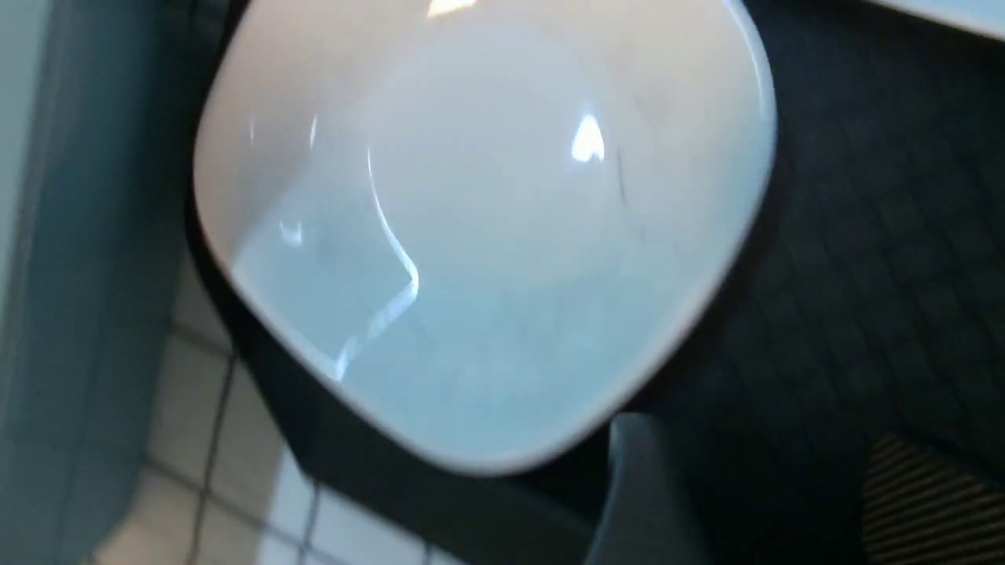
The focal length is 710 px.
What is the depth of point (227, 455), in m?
0.22
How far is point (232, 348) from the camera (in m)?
0.21
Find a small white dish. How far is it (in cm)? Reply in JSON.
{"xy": [483, 163], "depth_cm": 17.3}
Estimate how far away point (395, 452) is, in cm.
18.1
